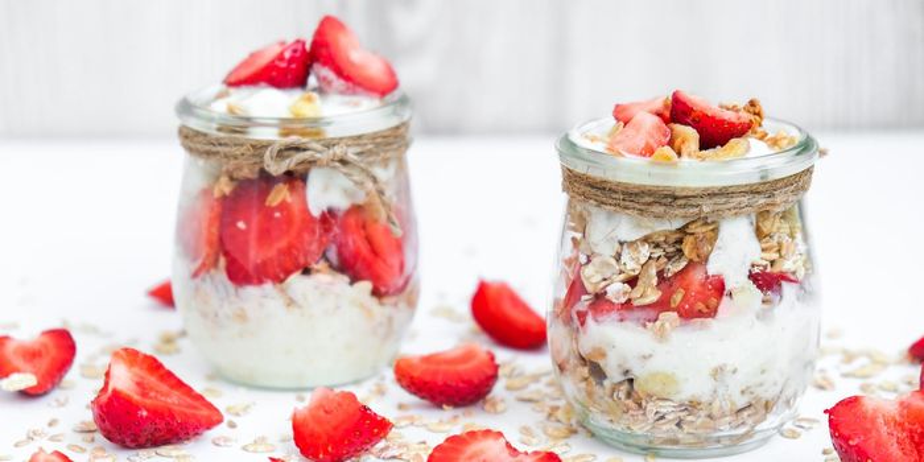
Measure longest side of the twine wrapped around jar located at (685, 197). 2.5 inches
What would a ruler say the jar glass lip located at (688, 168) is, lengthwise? 2.7 inches
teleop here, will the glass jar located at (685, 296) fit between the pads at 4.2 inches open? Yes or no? Yes
